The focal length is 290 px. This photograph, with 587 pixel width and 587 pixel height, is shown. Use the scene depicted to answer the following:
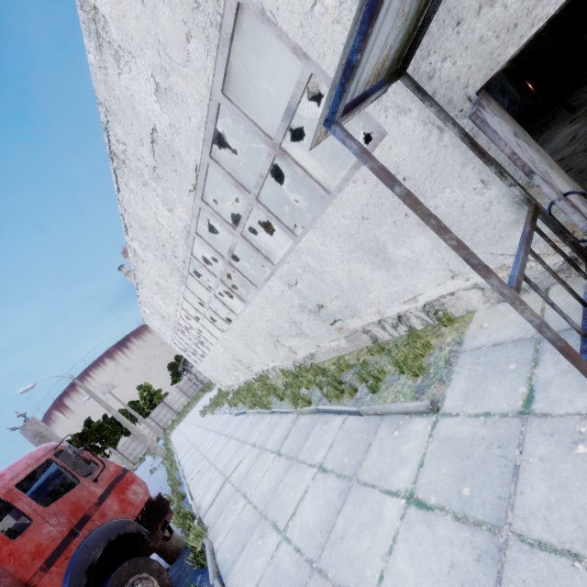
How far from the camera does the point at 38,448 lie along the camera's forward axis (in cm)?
534

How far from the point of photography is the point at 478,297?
424 centimetres

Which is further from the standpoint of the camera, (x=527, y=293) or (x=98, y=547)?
(x=98, y=547)

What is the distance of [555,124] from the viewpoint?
7.14 meters

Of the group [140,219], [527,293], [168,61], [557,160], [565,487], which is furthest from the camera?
[140,219]

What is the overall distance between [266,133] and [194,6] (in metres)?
1.65

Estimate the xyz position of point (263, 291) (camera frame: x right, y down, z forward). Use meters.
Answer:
(-0.79, -0.06, 7.80)

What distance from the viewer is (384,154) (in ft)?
11.9

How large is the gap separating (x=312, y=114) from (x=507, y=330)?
49.0 ft

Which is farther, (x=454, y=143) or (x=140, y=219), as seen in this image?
(x=140, y=219)

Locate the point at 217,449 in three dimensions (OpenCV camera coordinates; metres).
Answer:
(-2.83, 5.84, 10.96)

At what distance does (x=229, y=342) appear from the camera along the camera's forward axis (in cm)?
1265

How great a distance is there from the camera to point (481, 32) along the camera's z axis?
2.50 m

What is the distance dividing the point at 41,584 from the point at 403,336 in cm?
662

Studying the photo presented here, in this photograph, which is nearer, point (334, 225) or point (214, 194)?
point (334, 225)

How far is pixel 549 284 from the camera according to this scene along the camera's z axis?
3561mm

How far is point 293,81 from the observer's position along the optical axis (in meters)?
10.6

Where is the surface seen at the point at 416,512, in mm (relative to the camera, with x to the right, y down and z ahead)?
(1193, 2115, 2838)

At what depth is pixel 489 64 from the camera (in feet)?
8.52

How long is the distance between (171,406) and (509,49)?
5493 centimetres

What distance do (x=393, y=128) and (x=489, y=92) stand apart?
6.93m

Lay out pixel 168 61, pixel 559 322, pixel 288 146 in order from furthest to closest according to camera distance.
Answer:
pixel 288 146 > pixel 168 61 > pixel 559 322

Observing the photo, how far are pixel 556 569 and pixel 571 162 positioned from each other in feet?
20.0
